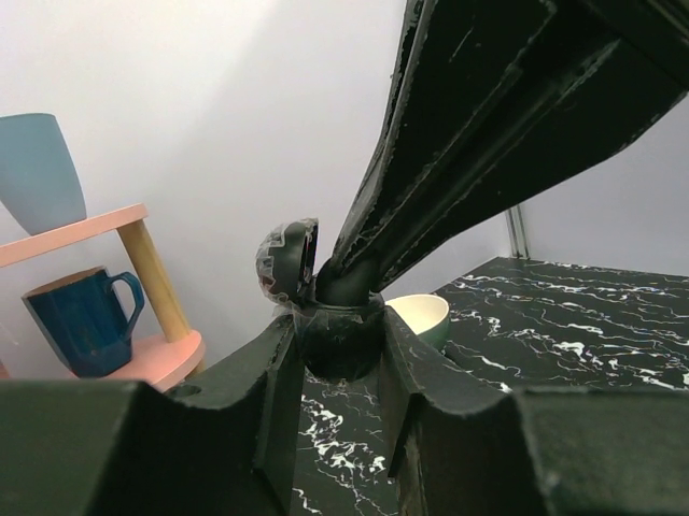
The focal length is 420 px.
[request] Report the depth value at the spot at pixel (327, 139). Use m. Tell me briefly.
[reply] Close to 0.760 m.
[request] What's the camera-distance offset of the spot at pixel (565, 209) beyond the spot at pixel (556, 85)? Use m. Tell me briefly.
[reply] Depth difference is 0.797 m.
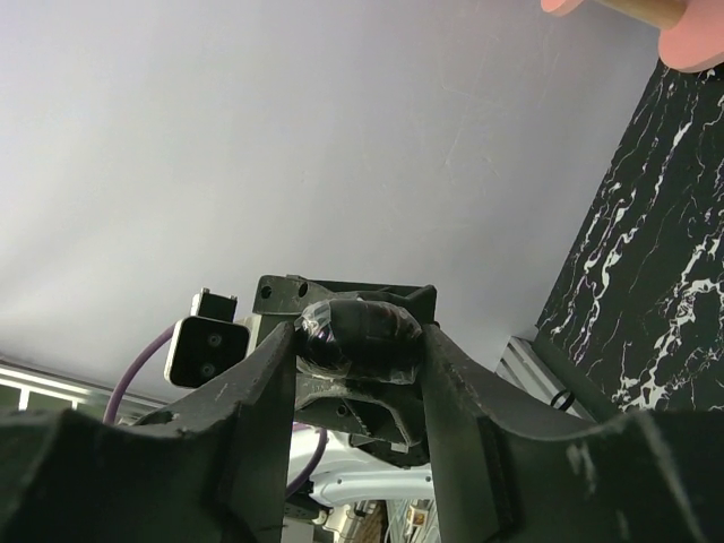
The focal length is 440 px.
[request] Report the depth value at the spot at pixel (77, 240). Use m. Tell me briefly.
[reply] Close to 0.679 m.
